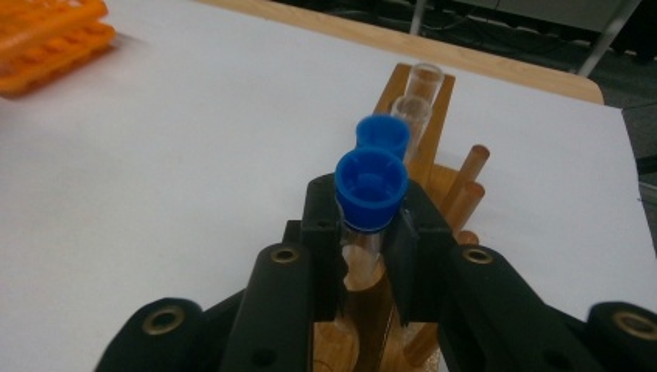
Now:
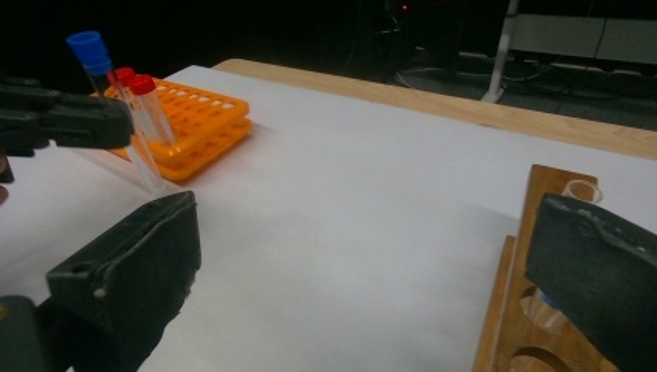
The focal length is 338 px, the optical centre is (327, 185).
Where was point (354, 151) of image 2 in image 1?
[237, 68]
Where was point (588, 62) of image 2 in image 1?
[497, 17]
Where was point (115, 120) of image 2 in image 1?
moved
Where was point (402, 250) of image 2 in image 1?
[274, 167]
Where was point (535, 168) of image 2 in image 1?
[397, 68]
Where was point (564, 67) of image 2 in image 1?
[477, 20]
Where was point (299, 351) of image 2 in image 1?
[142, 273]
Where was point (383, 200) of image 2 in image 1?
[262, 118]
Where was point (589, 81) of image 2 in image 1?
[497, 35]
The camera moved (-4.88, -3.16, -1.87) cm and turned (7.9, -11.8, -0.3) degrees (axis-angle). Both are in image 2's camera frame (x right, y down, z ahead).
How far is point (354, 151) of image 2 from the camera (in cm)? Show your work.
Same point in image 1: (237, 68)
Lens distortion: small
With the camera's turn undone = (237, 68) rotated by (-7.9, 11.8, 0.3) degrees = (311, 121)
Shift in x = 311 - 354 = -43 px
Pixels from centre = 311 - 327 = -16 px
Depth = (focal length · move right - pixels from centre · move ahead) / shift = (338 · (-4.88) - (-16) · (-1.87)) / (-43) = (-1649.44 - 29.92) / (-43) = -1679.36 / (-43) = 39.1 cm
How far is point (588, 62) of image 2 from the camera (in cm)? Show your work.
Same point in image 1: (497, 17)
Lens distortion: small
With the camera's turn undone = (497, 17) rotated by (-7.9, 11.8, 0.3) degrees = (582, 55)
Shift in y = 55 - 62 = -7 px, too small to triangulate
Depth ≈ 171.3 cm
